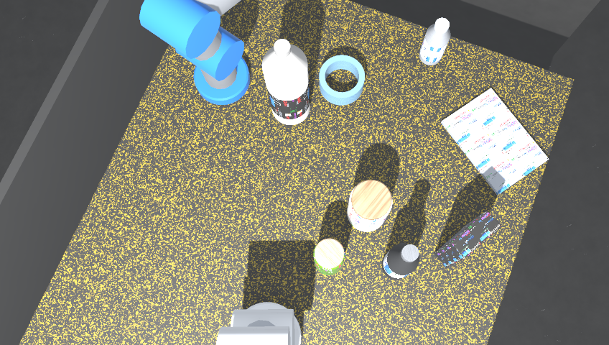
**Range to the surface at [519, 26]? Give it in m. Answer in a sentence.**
The distance from the camera to the surface at [519, 26] is 1.73 meters.

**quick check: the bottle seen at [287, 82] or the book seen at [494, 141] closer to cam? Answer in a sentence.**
Comparing the bottle seen at [287, 82] with the book seen at [494, 141], the nearer to the camera is the bottle.

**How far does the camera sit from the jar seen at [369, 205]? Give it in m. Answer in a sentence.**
The range from the camera to the jar seen at [369, 205] is 1.19 meters.

